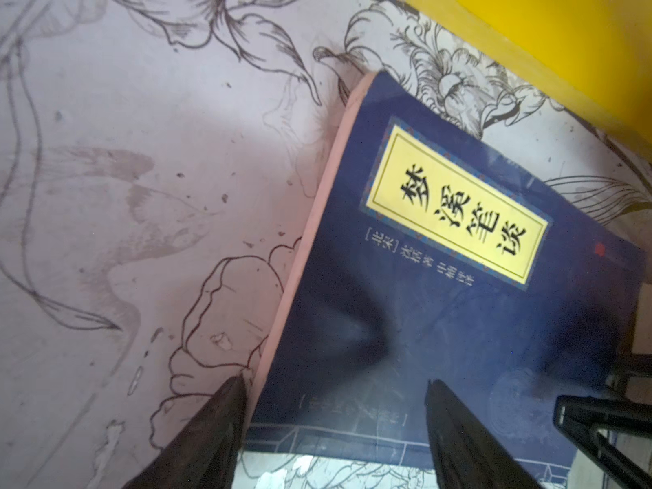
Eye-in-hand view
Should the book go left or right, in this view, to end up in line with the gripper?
left

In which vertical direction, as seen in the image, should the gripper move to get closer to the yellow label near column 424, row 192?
up

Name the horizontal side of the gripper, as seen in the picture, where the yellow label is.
right

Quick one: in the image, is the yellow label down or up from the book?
up

